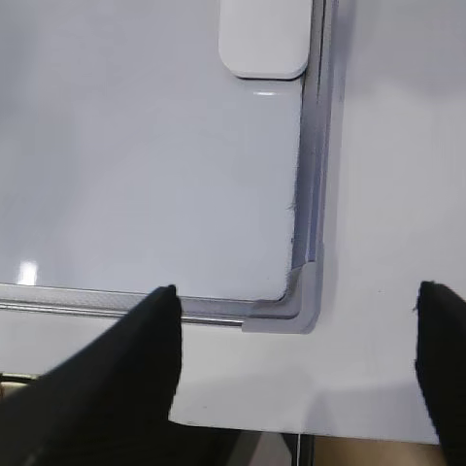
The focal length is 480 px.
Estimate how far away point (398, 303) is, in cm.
32.1
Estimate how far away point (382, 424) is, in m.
0.311
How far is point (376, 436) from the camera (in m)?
0.311
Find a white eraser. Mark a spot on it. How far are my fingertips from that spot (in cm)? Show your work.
Where the fingertips would meet: at (297, 315), depth ≈ 12.1 cm
White eraser: at (264, 34), depth ≈ 32.9 cm
Forward = object depth - fingertip depth = 32.9 - 12.1 = 20.8 cm
Right of the fingertips ≈ -2.5 cm
Down from the fingertips ≈ -15.0 cm
Distance = sqrt(forward^2 + right^2 + down^2) = sqrt(20.8^2 + (-2.5)^2 + (-15.0)^2) = 25.8 cm
